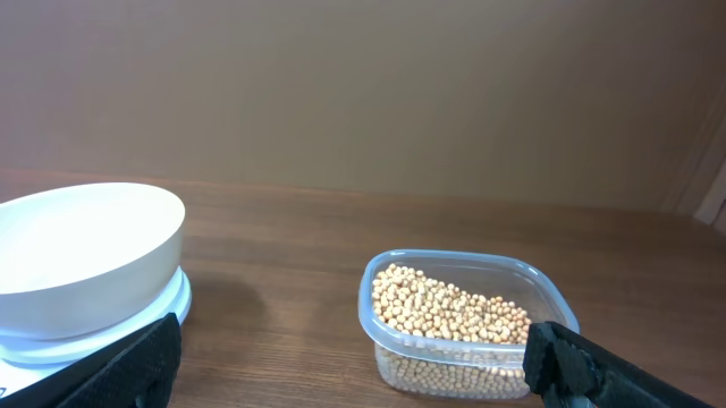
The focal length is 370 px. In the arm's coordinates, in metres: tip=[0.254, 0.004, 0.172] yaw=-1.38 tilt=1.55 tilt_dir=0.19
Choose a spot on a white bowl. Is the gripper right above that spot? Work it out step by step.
White bowl: pixel (92, 234)
Going straight down, the gripper lands: below the image
Error right in the image ≈ -0.260 m
Error up in the image ≈ 0.239 m
Image right, in the arm's axes = (cos(yaw), sin(yaw)) = (cos(-1.38), sin(-1.38)) = (0.190, -0.982)
Image up, in the arm's axes = (-sin(yaw), cos(yaw)) = (0.982, 0.190)
Move = error right × image right + error up × image up = -0.260 × (0.190, -0.982) + 0.239 × (0.982, 0.190) = (0.185, 0.301) m
New position = tip + move = (0.254, 0.004) + (0.185, 0.301) = (0.439, 0.305) m
Length of the move = √(0.185² + 0.301²) = 0.353 m
Lined up (within 0.02 m)? 0.353 ≥ 0.02, so no
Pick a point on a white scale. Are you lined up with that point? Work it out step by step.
White scale: pixel (34, 358)
Going straight down, the gripper lands: below the image
Error right in the image ≈ -0.225 m
Error up in the image ≈ 0.114 m
Image right, in the arm's axes = (cos(yaw), sin(yaw)) = (cos(-1.38), sin(-1.38)) = (0.190, -0.982)
Image up, in the arm's axes = (-sin(yaw), cos(yaw)) = (0.982, 0.190)
Move = error right × image right + error up × image up = -0.225 × (0.190, -0.982) + 0.114 × (0.982, 0.190) = (0.069, 0.243) m
New position = tip + move = (0.254, 0.004) + (0.069, 0.243) = (0.323, 0.247) m
Length of the move = √(0.069² + 0.243²) = 0.253 m
Lined up (within 0.02 m)? 0.253 ≥ 0.02, so no
